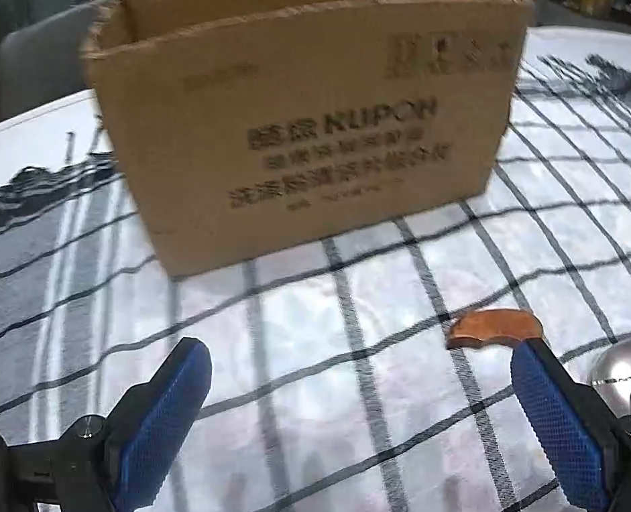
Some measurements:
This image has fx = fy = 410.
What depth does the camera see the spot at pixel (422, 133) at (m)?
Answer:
approx. 0.220 m
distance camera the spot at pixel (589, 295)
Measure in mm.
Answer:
approx. 222 mm
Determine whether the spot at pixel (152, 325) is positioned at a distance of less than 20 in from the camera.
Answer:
yes
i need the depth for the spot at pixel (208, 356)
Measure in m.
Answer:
approx. 0.121 m
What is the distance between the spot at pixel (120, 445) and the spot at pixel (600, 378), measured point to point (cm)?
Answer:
approx. 21.3 cm
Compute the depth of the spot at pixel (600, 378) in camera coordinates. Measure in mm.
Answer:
approx. 170 mm
